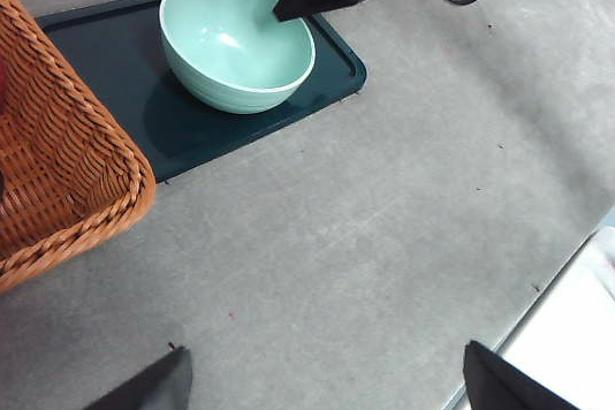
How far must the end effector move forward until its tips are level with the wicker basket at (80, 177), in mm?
222 mm.
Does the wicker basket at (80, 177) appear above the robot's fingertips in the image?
Yes.
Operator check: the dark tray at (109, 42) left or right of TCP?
Left.
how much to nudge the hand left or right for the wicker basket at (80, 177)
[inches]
6.3 in left.
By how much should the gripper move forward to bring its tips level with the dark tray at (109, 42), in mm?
348 mm.
